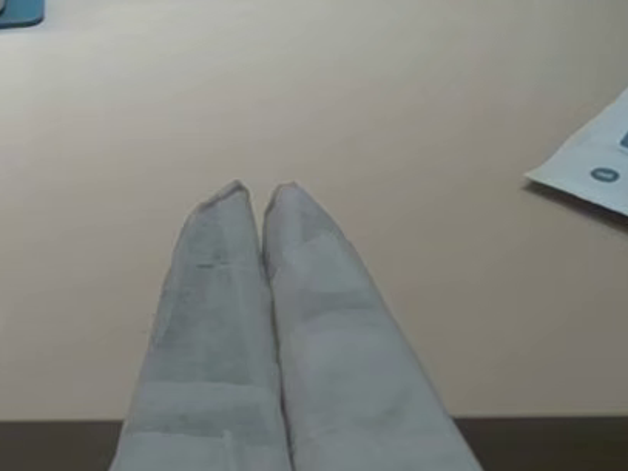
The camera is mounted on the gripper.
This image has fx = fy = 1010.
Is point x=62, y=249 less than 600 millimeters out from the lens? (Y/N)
Y.

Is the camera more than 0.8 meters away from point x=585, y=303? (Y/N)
N.

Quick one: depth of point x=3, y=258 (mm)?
413 millimeters.

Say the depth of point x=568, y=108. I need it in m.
0.530 meters.

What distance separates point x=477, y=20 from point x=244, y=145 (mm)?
184 millimeters.

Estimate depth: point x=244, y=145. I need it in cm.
48.7 centimeters.

